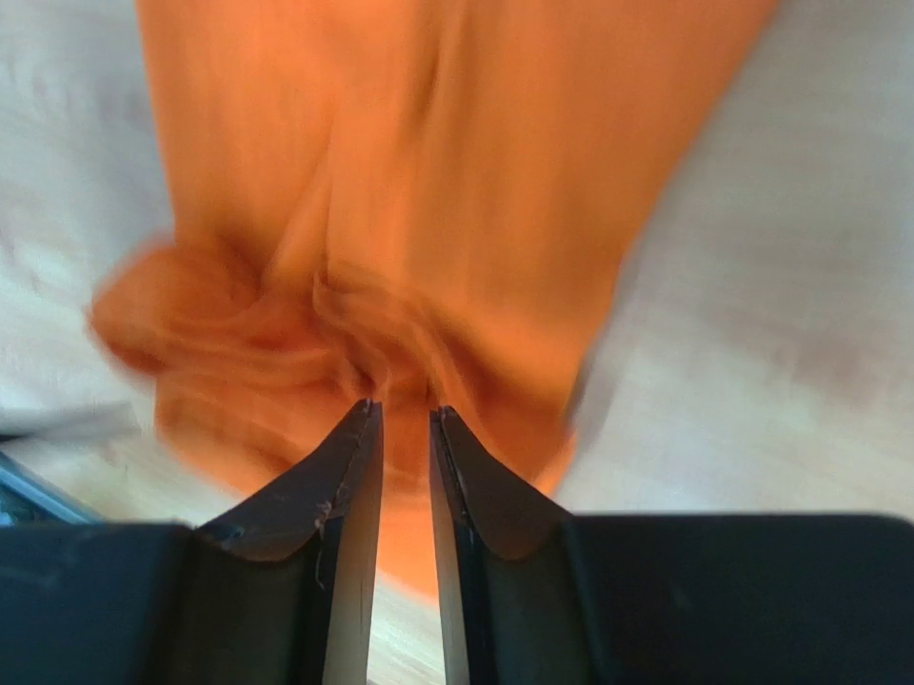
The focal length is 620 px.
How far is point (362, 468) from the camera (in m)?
0.11
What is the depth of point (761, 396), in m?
0.17
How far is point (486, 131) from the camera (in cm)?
16.0
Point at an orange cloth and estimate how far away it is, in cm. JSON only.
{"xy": [422, 146], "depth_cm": 16.8}
